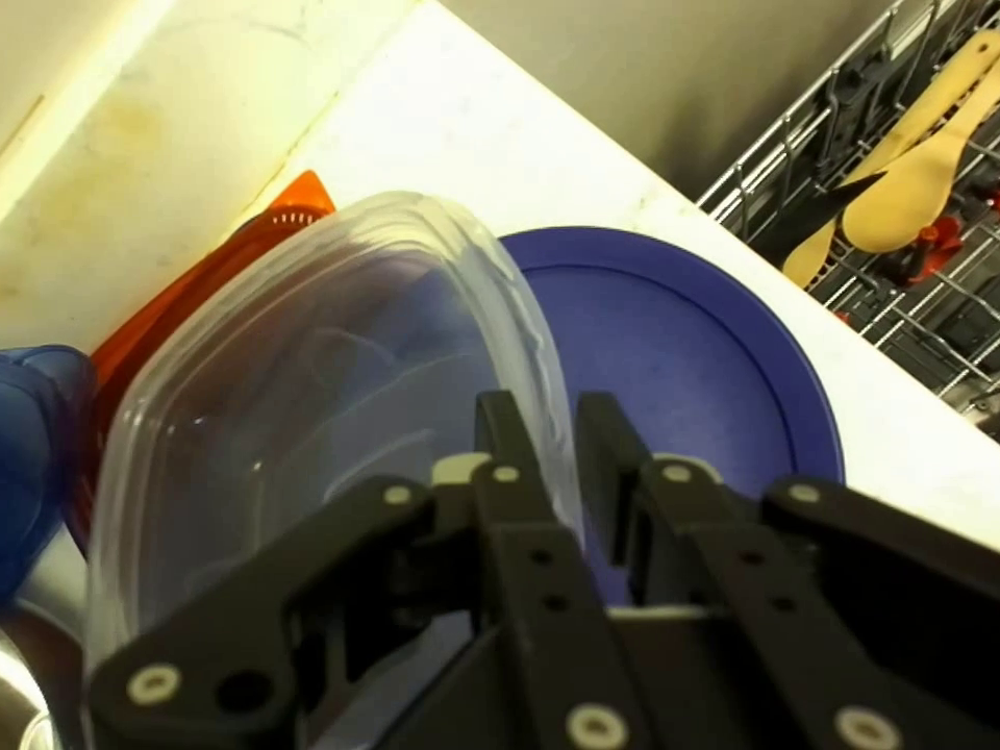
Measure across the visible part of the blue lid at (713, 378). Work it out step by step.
Actual size ≈ 14.5 cm
Edge pixels: (507, 237), (842, 466)
Apparent size = √((842 − 507)² + (466 − 237)²) = 406 px
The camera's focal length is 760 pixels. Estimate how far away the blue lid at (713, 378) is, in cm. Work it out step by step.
Distance from the camera = focal length × actual size / apparent size = 760 × 14.5 / 406 = 27.1 cm
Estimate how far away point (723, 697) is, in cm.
8.3
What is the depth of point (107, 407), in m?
0.386
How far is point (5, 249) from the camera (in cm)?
31.9
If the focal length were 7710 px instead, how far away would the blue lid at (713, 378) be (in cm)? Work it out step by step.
Distance from the camera = focal length × actual size / apparent size = 7710 × 14.5 / 406 = 275.4 cm
